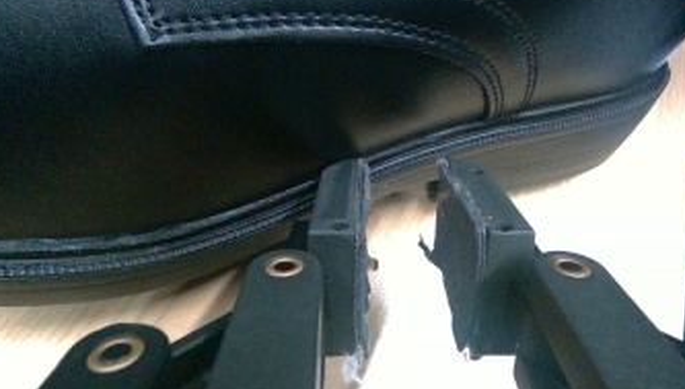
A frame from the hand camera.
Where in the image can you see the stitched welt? (500, 132)
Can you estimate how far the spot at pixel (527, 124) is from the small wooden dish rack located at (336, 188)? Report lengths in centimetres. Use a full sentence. I don't see any small wooden dish rack in this image.
